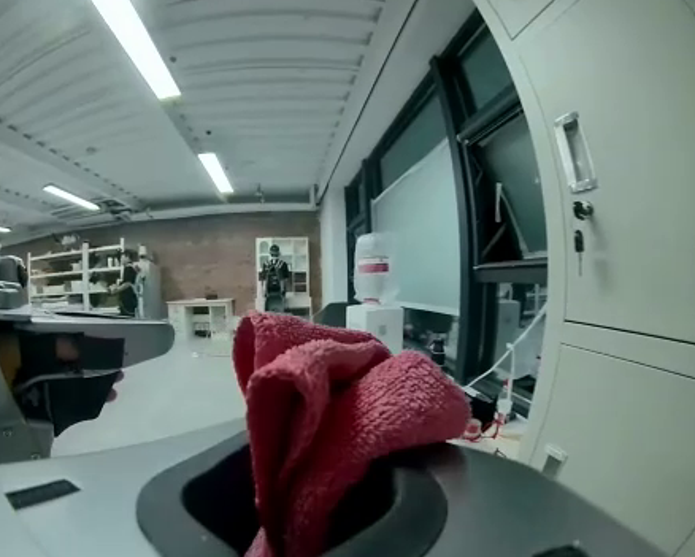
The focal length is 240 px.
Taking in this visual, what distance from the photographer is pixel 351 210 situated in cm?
378.8

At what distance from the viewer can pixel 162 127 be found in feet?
6.386

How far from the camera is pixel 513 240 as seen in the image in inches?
53.82

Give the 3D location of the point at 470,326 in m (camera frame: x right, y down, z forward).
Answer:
(0.722, 0.264, 1.354)

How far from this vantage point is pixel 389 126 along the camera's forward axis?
2349 millimetres

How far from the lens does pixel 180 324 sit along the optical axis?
3330 millimetres

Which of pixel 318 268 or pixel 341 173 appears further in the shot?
pixel 318 268

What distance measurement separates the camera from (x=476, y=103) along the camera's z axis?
1.338 metres

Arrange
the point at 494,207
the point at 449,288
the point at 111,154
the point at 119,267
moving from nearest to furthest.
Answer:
the point at 494,207 → the point at 449,288 → the point at 111,154 → the point at 119,267

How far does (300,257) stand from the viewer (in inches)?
170.69

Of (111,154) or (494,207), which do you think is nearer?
(494,207)

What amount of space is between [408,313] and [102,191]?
4744 millimetres

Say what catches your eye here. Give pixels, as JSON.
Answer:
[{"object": "red cloth", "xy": [324, 413]}]

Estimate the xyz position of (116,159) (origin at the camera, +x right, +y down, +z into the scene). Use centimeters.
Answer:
(-294.3, -169.3, 213.1)

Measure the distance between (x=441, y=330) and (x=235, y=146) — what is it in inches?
125.51

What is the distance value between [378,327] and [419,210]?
1131mm

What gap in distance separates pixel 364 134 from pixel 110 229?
183.10 inches

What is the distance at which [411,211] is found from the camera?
2.151 meters
